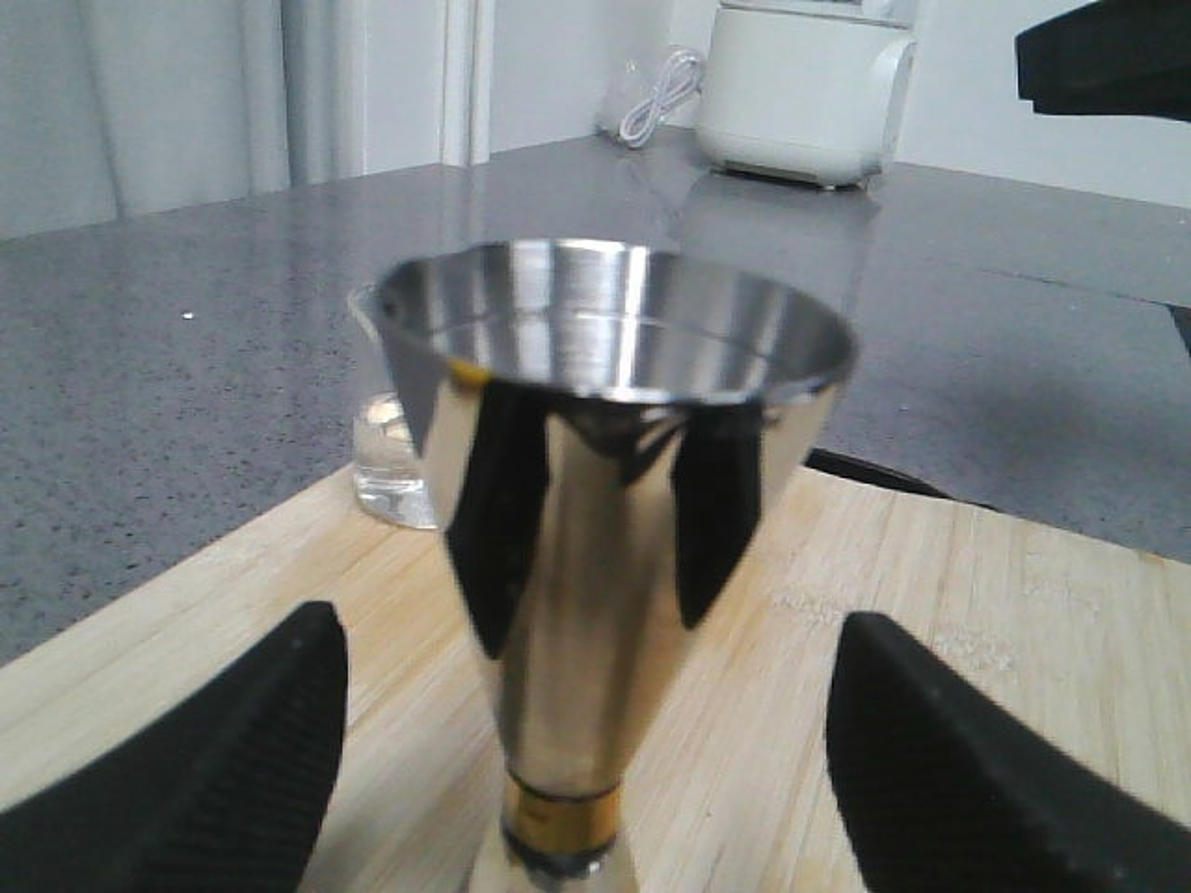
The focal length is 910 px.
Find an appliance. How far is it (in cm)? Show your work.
Location: (808, 75)
Opposite edges: (708, 67), (902, 101)
Size in pixels = sqrt((902 - 708)**2 + (101 - 67)**2) = 197 px
Physical size ~ 20.7 cm
Depth = focal length * physical size / size in pixels = 910 * 20.7 / 197 = 95.6 cm
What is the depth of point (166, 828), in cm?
6.8
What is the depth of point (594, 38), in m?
1.10
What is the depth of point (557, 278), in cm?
10.3
